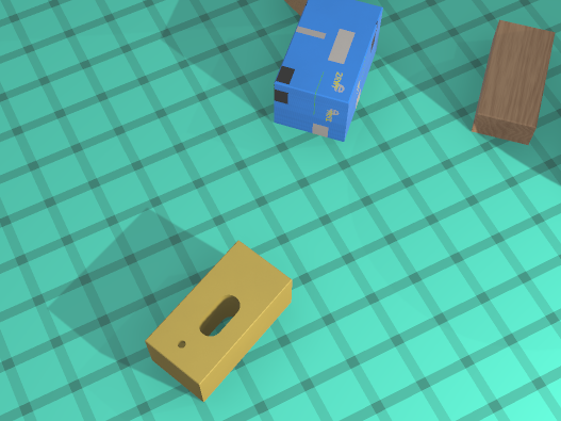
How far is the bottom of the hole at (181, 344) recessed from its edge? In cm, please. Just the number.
0.4
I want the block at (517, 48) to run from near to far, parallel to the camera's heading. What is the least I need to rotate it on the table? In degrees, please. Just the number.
15
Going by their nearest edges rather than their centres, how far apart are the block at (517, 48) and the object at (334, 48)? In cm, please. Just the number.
8.4
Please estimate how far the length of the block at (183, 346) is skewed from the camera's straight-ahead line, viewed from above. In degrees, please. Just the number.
38
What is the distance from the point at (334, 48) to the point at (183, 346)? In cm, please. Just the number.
23.5
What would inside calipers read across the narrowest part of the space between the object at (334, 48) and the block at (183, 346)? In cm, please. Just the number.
11.5
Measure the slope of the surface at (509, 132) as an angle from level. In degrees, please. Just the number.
90
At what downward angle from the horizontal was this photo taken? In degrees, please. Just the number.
62
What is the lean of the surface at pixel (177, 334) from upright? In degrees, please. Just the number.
90
